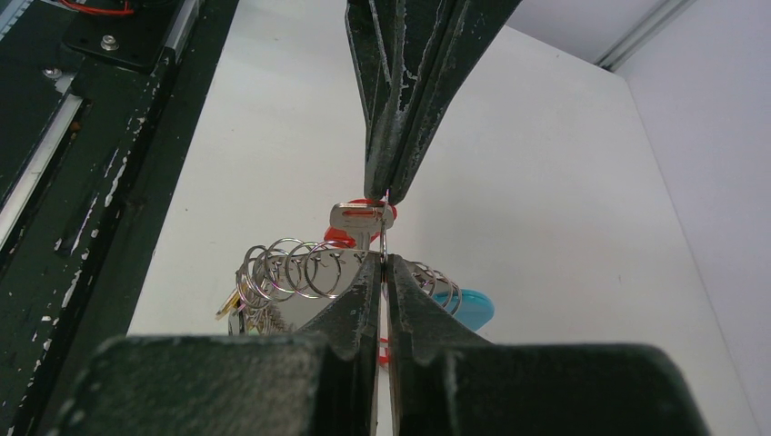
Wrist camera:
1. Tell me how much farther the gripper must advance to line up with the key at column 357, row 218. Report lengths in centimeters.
0.8 cm
